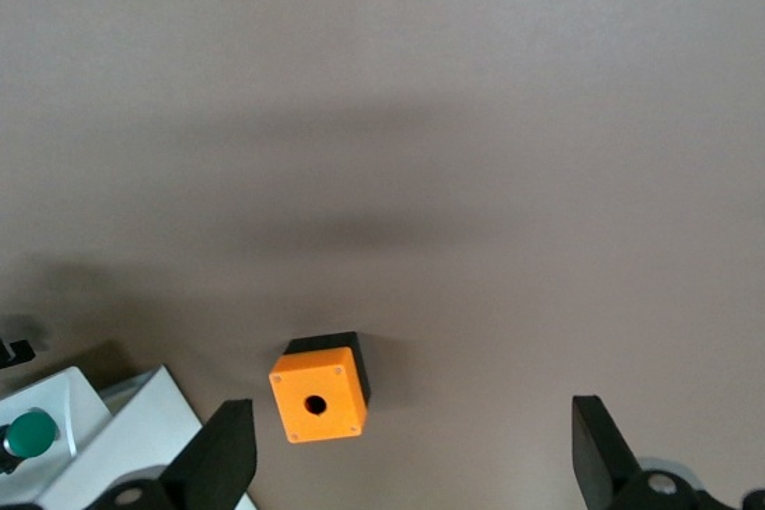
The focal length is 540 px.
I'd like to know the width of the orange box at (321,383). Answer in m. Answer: About 0.089 m.
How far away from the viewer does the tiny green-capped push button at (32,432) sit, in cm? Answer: About 43.5 cm.
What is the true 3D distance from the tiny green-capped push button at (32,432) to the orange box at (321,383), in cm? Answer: About 23.0 cm.
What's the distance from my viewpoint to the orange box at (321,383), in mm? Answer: About 497 mm.
